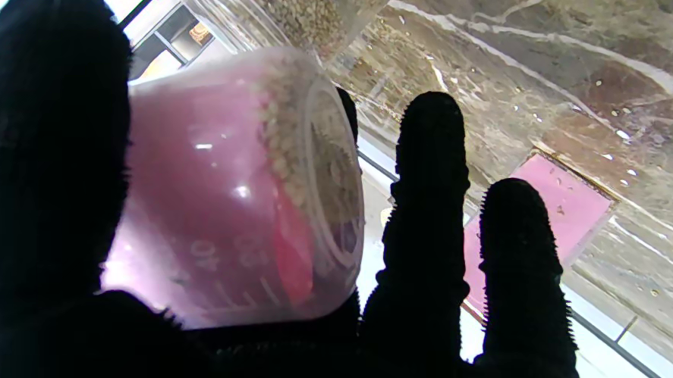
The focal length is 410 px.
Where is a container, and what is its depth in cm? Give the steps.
Pixel: (235, 254)
Opposite edges: (219, 60), (238, 323)
Apparent size = √((238 − 219)² + (323 − 60)²) = 264 px
True size ≈ 5.9 cm
Depth = focal length × true size ÷ apparent size = 410 × 5.9 ÷ 264 = 9.2 cm
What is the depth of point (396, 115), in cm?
41.4
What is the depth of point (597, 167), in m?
0.223
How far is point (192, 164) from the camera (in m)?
0.085
